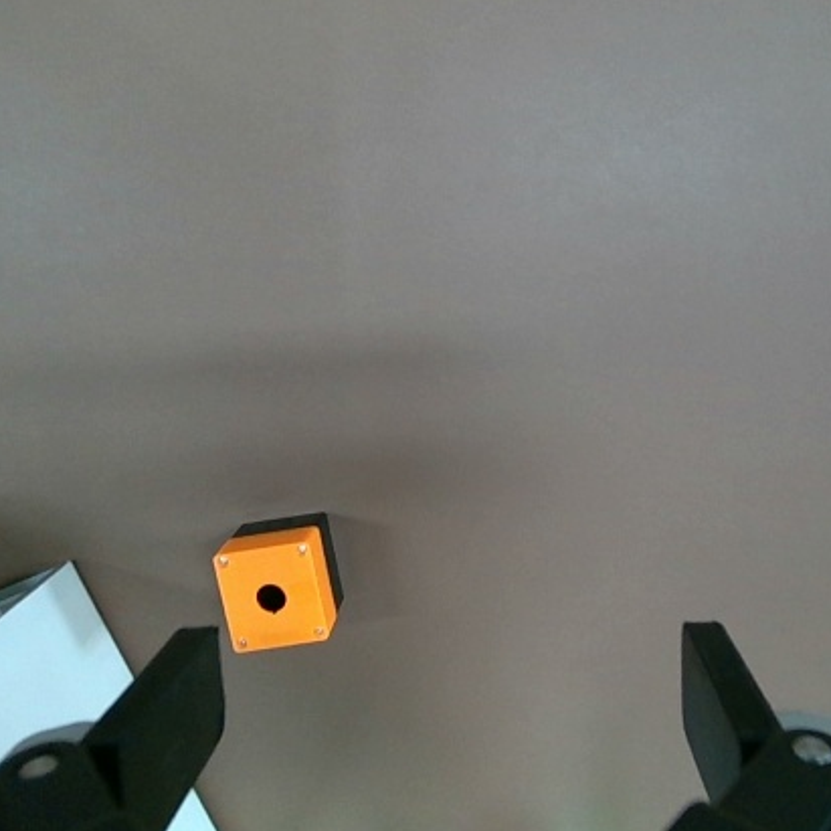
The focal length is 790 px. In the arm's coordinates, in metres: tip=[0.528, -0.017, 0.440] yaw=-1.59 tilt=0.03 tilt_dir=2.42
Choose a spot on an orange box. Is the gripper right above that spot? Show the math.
Orange box: at (278, 567)
Going straight down, the gripper lands at: (495, 350)
Gap right in the picture ~ -0.159 m
Gap up in the picture ~ -0.149 m
Picture right, in the arm's axes = (cos(yaw), sin(yaw)) = (cos(-1.59), sin(-1.59)) = (-0.019, -1.000)
Picture up, in the arm's axes = (-sin(yaw), cos(yaw)) = (1.000, -0.019)
Move = gap right * picture right + gap up * picture up = -0.159 * (-0.019, -1.000) + (-0.149) * (1.000, -0.019) = (-0.146, 0.162) m
Target = tip + move = (0.528, -0.017) + (-0.146, 0.162) = (0.382, 0.145) m
Distance to move = sqrt((-0.146)**2 + 0.162**2) = 0.218 m
Lined up (within 0.02 m)? 0.218 >= 0.02, so no
